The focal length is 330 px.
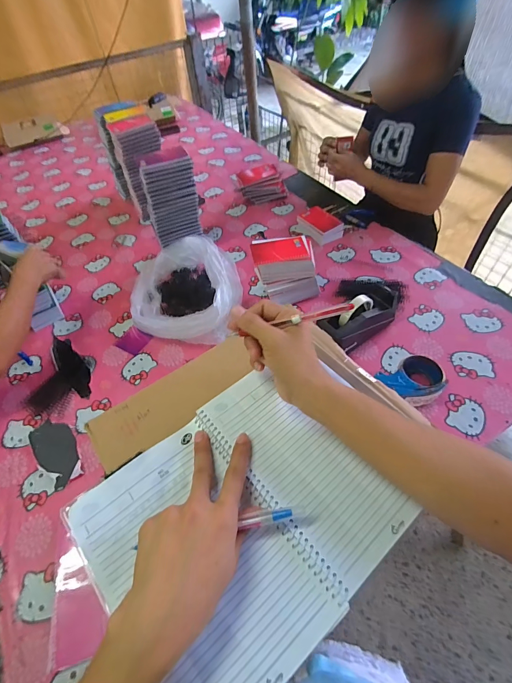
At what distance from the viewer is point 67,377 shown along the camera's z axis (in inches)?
31.85

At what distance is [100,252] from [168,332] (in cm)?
58.2

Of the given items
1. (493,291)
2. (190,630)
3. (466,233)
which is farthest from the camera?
(466,233)

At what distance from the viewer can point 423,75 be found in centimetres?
109.2

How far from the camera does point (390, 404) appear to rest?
1.170 ft

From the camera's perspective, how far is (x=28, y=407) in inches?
29.91

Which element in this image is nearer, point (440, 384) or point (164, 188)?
point (440, 384)

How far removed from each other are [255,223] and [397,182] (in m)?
0.52

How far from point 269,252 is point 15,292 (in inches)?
22.84

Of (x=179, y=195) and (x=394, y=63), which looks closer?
(x=179, y=195)

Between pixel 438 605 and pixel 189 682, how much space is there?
1.47 meters

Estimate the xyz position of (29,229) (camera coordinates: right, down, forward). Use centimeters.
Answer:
(-90.1, -44.5, 131.2)

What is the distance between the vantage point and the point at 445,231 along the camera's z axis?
1648 millimetres

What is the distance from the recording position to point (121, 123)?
1100 millimetres

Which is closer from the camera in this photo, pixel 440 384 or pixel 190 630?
pixel 190 630

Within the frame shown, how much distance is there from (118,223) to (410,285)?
1081mm

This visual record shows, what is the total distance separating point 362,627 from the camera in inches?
47.99

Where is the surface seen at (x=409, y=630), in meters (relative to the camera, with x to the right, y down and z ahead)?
(0.571, 1.074, 1.226)

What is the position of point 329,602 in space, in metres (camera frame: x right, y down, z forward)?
(0.057, 0.203, 0.256)

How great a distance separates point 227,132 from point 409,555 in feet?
7.52

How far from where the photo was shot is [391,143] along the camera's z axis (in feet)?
3.76

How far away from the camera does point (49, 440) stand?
704 millimetres

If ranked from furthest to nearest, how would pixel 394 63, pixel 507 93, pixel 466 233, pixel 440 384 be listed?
1. pixel 466 233
2. pixel 507 93
3. pixel 394 63
4. pixel 440 384
